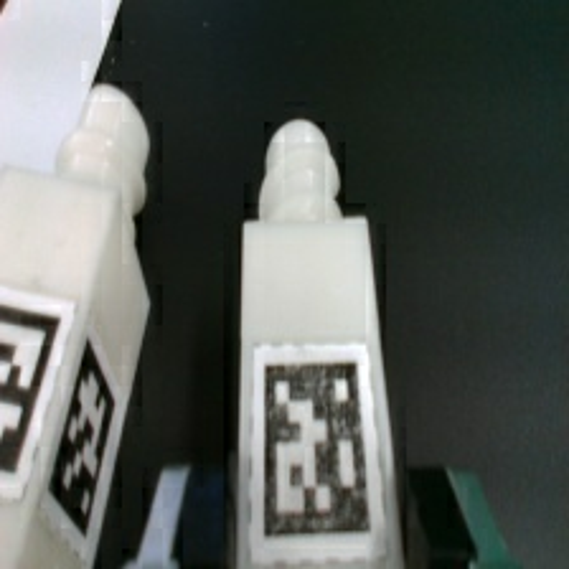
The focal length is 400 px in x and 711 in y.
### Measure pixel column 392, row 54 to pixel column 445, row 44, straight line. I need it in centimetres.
2.3 centimetres

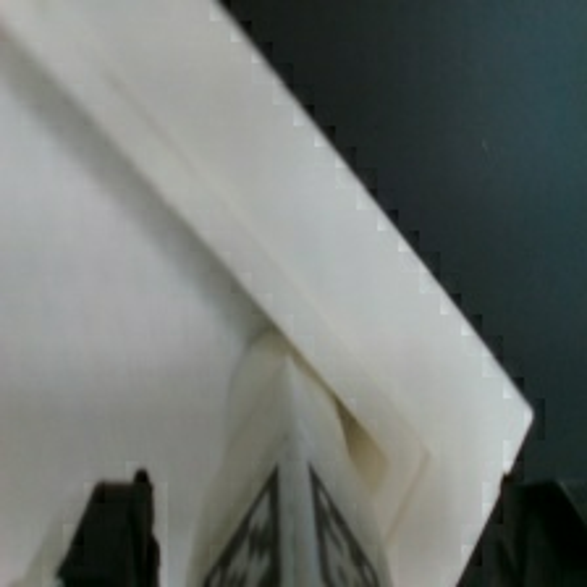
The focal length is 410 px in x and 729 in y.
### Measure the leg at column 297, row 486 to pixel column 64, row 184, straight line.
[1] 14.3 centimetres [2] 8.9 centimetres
2

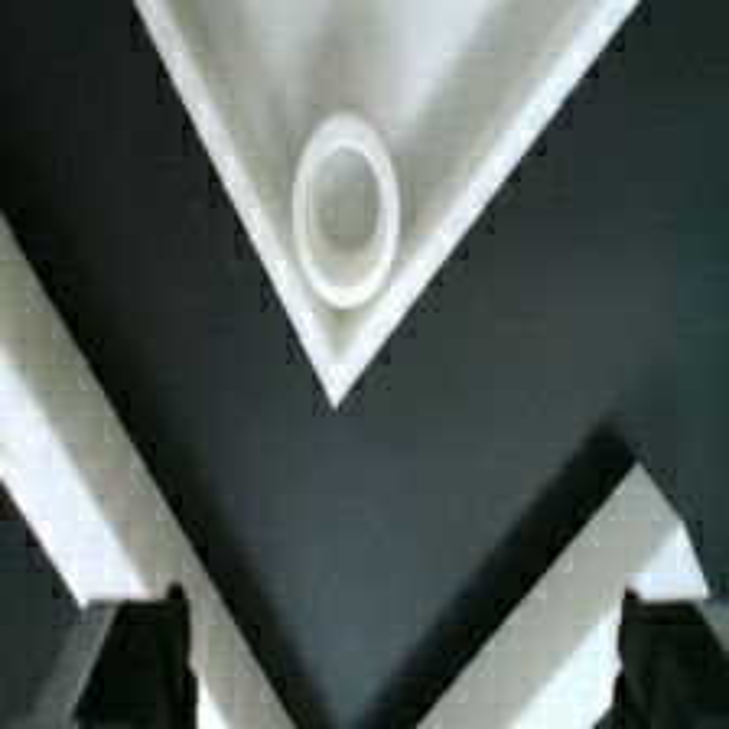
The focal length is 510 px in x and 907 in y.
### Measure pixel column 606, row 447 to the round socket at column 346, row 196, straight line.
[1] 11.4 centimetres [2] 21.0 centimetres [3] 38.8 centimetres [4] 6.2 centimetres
1

